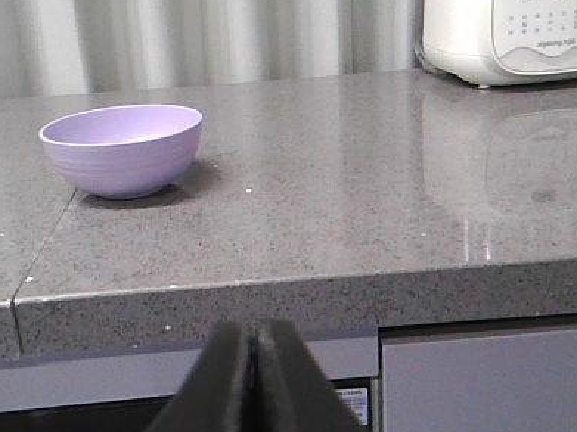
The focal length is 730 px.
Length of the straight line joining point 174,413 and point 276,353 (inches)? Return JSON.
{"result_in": 0.8}

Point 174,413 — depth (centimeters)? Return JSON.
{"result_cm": 8.7}

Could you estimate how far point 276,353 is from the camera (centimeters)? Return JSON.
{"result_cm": 10.4}

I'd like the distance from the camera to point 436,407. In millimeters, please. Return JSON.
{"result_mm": 515}

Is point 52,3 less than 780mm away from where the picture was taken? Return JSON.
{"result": false}

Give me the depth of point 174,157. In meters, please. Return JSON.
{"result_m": 0.581}

